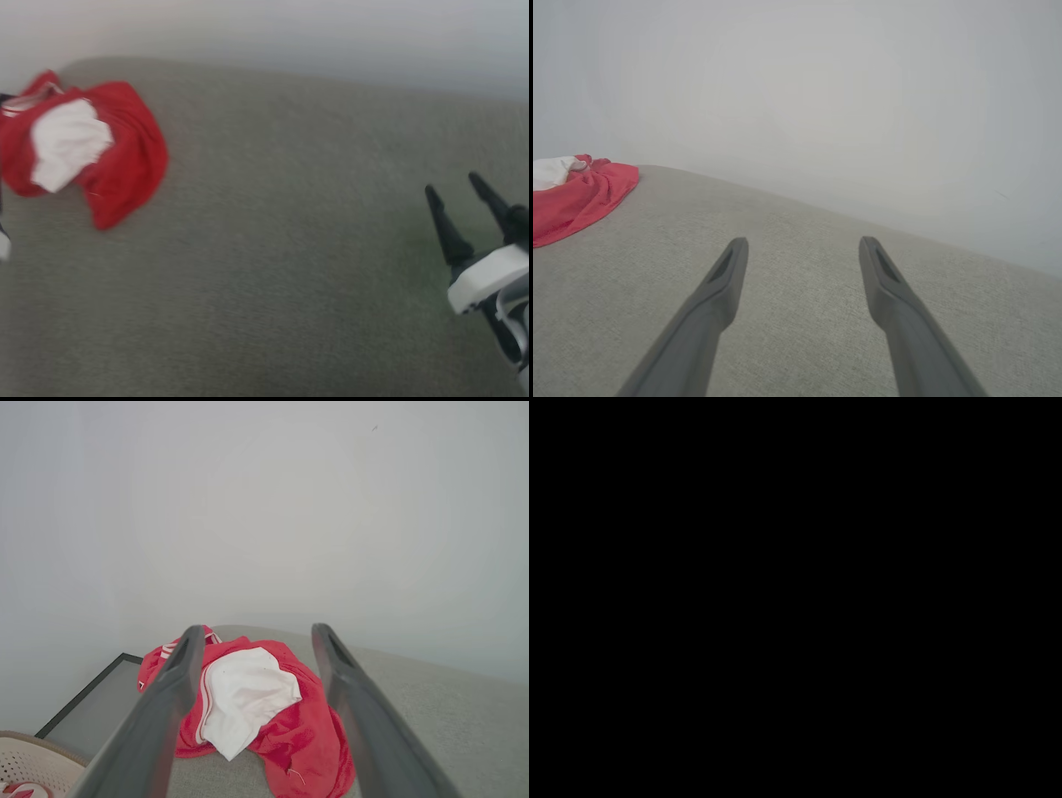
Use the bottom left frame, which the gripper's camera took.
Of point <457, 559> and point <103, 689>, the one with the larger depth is point <103, 689>.
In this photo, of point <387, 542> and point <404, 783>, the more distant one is point <387, 542>.
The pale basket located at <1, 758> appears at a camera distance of 483mm.
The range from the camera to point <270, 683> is 312mm.
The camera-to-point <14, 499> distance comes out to 494mm.
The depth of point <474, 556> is 488mm.
